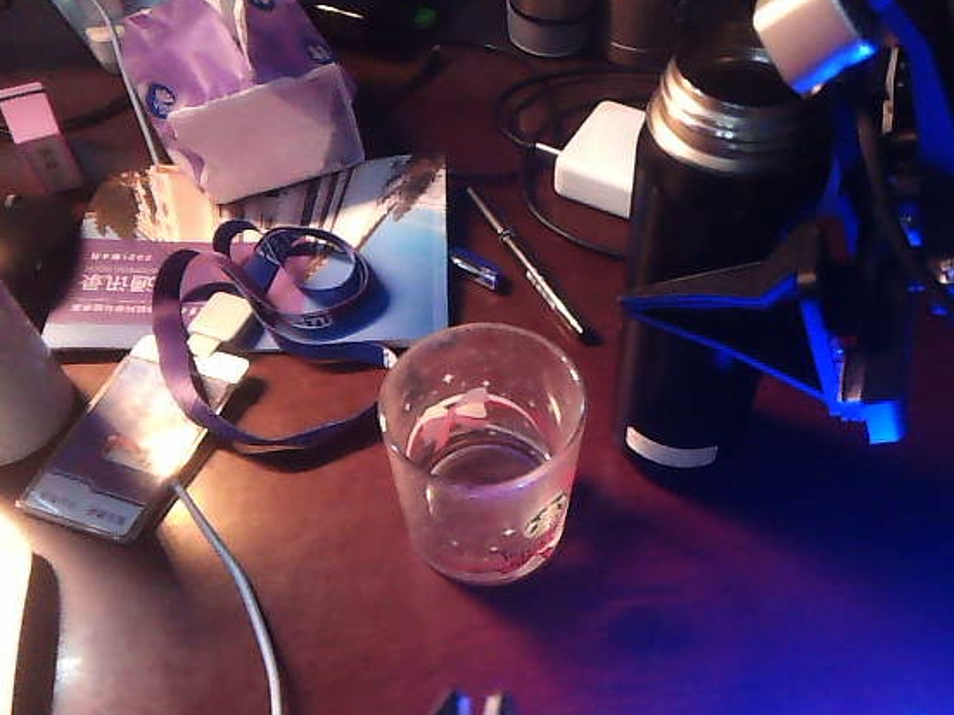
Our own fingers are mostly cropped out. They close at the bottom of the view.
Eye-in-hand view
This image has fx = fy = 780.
Input: The tissue pack at pixel x=265, y=80 — how much sideways and how much up or down to line up?
Output: Adjust 15.1 cm to the left and 2.0 cm up.
Input: How far into the scene is the tissue pack at pixel x=265, y=80, counting from the camera?
Output: Somewhere near 42.7 cm.
